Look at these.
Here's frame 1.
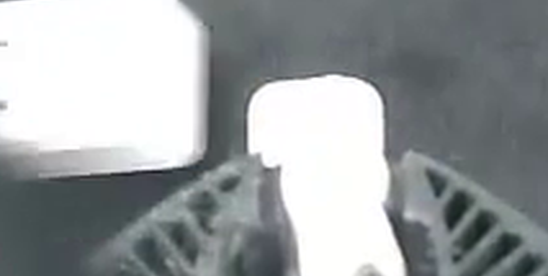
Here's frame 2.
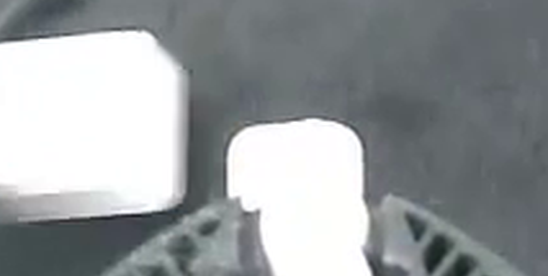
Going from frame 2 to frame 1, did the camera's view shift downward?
yes

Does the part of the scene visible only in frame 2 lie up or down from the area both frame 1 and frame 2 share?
up

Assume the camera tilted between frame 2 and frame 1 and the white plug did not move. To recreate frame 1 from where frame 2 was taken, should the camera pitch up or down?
down

